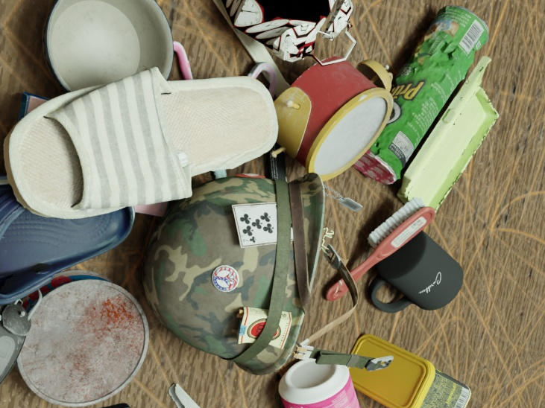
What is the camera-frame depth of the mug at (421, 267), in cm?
89.0
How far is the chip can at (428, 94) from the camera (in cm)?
82.2
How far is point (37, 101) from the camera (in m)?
0.637
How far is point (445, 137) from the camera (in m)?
0.853
